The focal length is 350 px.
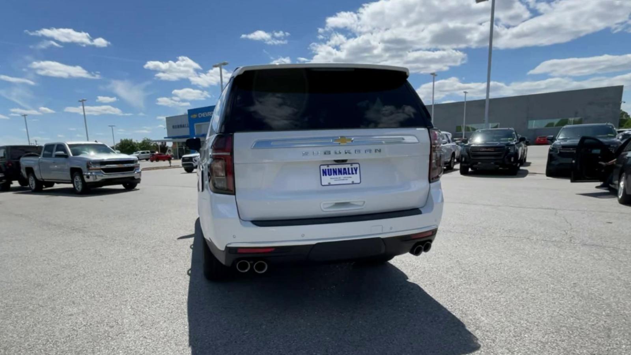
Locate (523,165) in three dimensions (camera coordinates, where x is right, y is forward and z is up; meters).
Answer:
(10.72, 18.22, 0.60)

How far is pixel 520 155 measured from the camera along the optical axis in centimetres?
1425

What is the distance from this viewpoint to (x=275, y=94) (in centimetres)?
280

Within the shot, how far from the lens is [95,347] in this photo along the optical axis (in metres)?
2.54

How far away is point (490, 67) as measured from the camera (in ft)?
71.4

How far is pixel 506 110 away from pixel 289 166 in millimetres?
61211

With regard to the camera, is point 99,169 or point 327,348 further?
point 99,169

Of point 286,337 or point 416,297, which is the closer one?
point 286,337

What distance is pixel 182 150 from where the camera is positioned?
63438 mm

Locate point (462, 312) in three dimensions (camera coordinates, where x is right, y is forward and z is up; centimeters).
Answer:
(121, 290, -111)

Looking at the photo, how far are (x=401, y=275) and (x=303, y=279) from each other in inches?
41.1

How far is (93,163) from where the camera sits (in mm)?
11688

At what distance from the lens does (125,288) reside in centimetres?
361

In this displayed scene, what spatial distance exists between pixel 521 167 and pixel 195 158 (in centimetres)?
1916

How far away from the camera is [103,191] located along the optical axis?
12688 mm

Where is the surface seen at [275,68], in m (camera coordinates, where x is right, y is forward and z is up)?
(-0.32, 2.83, 0.87)

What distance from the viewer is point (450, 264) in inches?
157

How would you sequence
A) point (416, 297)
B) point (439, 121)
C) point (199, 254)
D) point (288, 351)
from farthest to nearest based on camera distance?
point (439, 121), point (199, 254), point (416, 297), point (288, 351)

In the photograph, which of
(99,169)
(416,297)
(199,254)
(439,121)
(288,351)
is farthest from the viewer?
(439,121)

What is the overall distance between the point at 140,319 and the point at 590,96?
61.9 metres

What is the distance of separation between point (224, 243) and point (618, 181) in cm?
855

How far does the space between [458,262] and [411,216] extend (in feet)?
5.27
